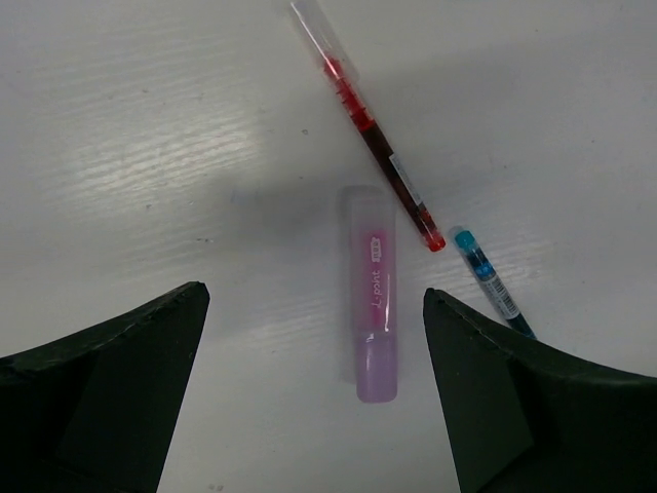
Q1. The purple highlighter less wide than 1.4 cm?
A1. No.

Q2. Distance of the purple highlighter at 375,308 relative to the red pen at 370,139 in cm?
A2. The straight-line distance between the red pen at 370,139 and the purple highlighter is 9.1 cm.

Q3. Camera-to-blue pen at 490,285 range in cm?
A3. Measured from the camera, the blue pen at 490,285 is 22.9 cm away.

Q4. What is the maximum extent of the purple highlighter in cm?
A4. Lengthwise, the purple highlighter comes in at around 12.7 cm.

